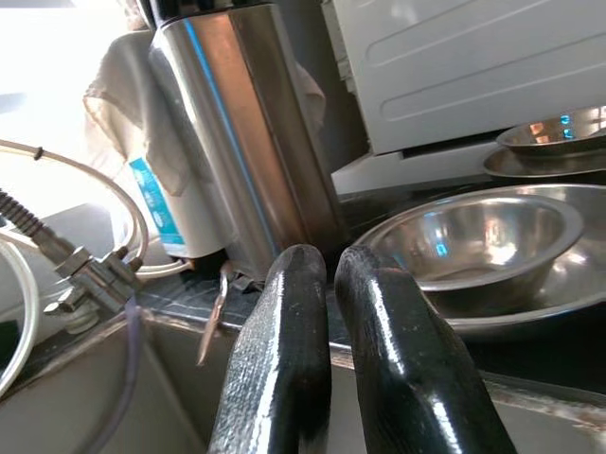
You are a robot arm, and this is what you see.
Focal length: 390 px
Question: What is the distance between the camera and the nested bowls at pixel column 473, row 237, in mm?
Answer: 267

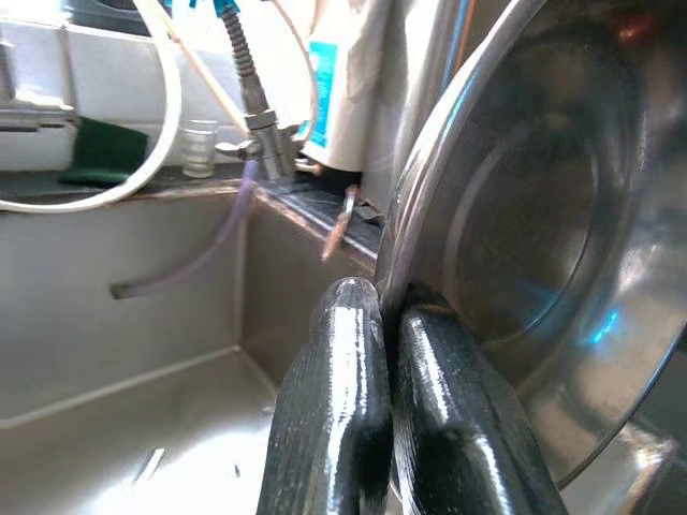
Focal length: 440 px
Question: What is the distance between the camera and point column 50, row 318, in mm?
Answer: 402

